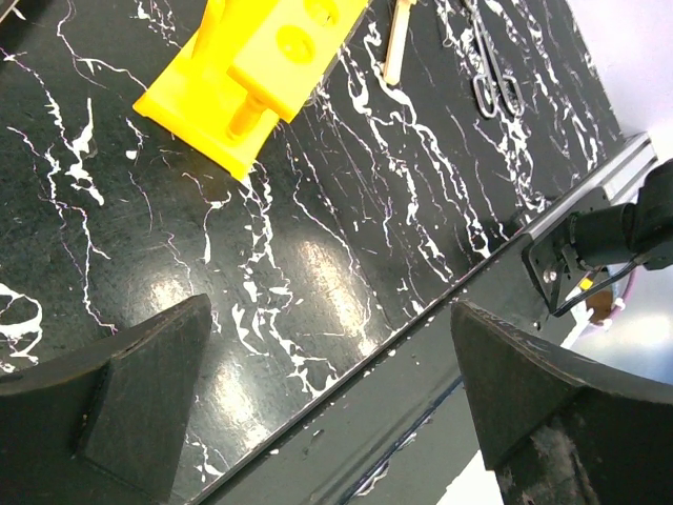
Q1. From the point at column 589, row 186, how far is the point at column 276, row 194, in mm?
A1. 431

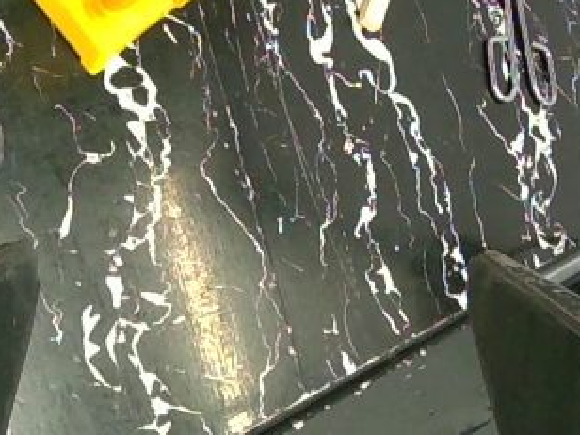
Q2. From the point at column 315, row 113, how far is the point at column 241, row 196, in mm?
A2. 72

